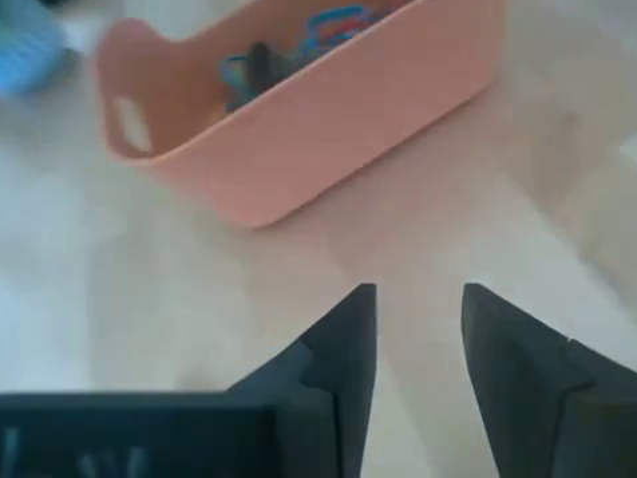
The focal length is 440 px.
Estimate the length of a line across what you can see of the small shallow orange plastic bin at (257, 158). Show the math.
Actual size: about 17.1 cm
Opposite edges: (102, 111), (447, 111)
Apparent size = 447 - 102 = 345 px
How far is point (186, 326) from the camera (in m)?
0.223
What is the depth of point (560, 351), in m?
0.070
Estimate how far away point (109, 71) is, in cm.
23.5
